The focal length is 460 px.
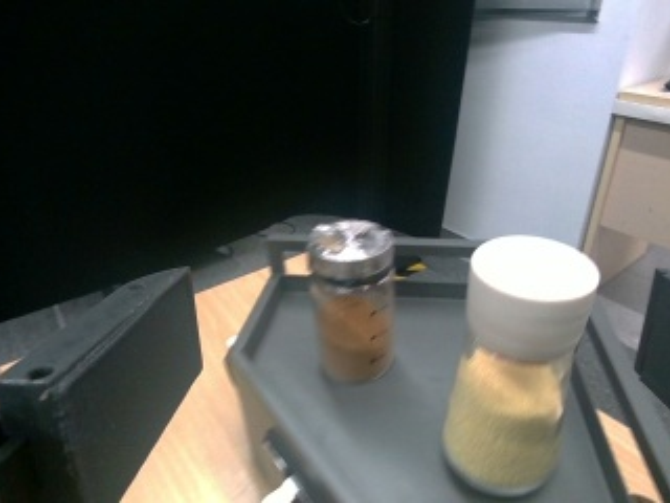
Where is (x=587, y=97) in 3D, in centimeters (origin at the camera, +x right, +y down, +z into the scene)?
(78.5, -48.0, 134.5)

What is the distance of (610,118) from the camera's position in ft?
4.297

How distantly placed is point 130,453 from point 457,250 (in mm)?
390

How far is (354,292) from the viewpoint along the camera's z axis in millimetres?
290

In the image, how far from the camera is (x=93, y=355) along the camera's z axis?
0.067 m

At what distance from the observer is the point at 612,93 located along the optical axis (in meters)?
1.283

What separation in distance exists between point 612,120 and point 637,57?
0.610ft

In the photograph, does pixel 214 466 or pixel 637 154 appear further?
pixel 637 154

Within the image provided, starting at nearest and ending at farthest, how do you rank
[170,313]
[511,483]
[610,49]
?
[170,313], [511,483], [610,49]

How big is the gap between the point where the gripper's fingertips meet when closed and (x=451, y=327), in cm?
27.7

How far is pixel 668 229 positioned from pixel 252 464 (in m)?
1.409

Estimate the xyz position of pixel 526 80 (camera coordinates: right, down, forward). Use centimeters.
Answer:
(65.5, -58.3, 149.7)

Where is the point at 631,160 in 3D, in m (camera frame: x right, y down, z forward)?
(0.908, -0.280, 1.312)

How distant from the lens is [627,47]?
3.996 ft

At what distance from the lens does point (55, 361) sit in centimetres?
6.4

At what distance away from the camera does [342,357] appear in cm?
31.4

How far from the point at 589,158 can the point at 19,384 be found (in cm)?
162.1

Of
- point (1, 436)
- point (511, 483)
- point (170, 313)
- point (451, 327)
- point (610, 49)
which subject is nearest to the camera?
point (1, 436)

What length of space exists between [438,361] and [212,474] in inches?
8.95

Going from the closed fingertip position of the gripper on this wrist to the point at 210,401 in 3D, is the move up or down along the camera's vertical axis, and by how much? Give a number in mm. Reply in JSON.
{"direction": "down", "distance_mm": 151}

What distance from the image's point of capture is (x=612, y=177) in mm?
1375

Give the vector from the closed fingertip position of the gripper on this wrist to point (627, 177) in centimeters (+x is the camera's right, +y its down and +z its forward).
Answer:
(89.1, -23.8, 122.5)

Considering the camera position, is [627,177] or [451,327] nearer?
[451,327]

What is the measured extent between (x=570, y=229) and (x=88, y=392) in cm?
169.1

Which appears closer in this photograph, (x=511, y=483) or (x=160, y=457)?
(x=511, y=483)

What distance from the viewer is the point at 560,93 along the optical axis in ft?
4.643

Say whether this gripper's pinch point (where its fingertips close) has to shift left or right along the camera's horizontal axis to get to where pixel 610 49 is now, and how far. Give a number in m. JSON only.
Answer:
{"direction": "right", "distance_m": 0.787}
